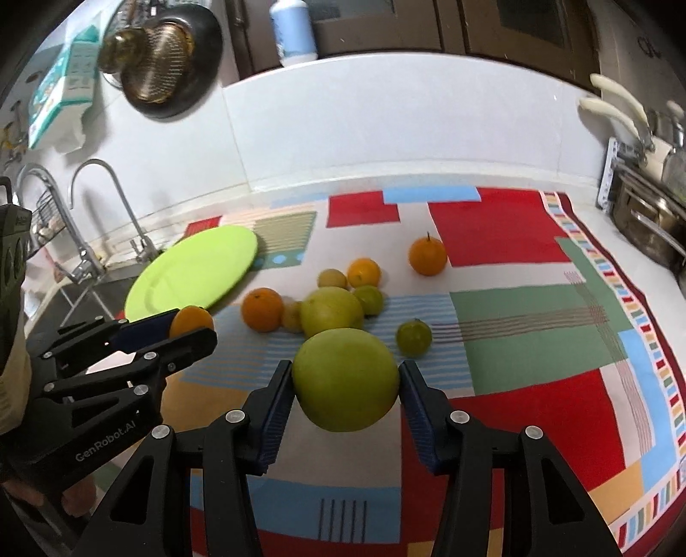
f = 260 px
I'd like the distance from the camera to the surface at (x=193, y=446). (Unit: mm) Format: JSON
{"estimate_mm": 61}

How distant is the surface at (x=503, y=175) from the surface at (x=314, y=364)? (Unit: mm) Format: JSON
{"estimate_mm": 448}

Calculate the distance from the surface at (x=258, y=348) to the surface at (x=339, y=239). (Unit: mm) Format: JSON
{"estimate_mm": 178}

is the surface at (x=193, y=183) more distant from the lens than the surface at (x=314, y=364)
Format: JSON
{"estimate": true}

Distance of the surface at (x=531, y=212) from the lens? (Unit: mm) Format: JSON
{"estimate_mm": 327}

